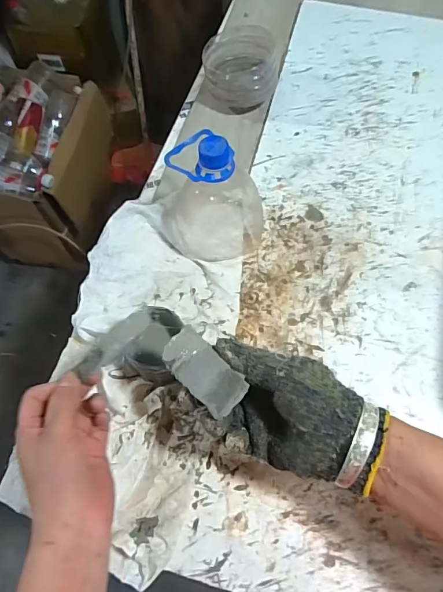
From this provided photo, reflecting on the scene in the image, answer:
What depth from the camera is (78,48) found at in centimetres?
122.5

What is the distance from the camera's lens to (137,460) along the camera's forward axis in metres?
0.392

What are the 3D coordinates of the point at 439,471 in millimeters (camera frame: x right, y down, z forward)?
(137, 110, 259)

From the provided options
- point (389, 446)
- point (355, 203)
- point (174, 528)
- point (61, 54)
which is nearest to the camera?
point (389, 446)

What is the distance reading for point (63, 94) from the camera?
1.196 metres

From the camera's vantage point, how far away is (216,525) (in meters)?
0.381

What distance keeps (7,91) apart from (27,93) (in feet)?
0.269

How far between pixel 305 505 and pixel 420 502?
14.7 centimetres

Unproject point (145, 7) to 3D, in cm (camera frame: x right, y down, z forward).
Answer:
(-25.6, -97.2, 139.1)

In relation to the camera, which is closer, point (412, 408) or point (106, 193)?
point (412, 408)

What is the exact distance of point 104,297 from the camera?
18.93 inches

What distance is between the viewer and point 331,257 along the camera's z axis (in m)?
0.495

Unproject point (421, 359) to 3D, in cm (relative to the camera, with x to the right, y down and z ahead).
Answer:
(21.5, 6.8, 44.2)

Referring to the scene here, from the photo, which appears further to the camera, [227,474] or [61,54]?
[61,54]

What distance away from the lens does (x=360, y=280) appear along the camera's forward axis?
0.483 m

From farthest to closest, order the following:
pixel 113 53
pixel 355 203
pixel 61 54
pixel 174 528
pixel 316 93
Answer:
pixel 113 53 > pixel 61 54 > pixel 316 93 > pixel 355 203 > pixel 174 528

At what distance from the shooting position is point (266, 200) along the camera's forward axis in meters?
0.529

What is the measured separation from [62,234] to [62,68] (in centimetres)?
51.3

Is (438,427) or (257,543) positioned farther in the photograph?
(438,427)

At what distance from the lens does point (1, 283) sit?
154.9 cm

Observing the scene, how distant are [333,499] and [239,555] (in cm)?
10.0

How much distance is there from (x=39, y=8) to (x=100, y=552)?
142.3 cm

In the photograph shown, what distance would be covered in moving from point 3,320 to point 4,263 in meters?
0.212
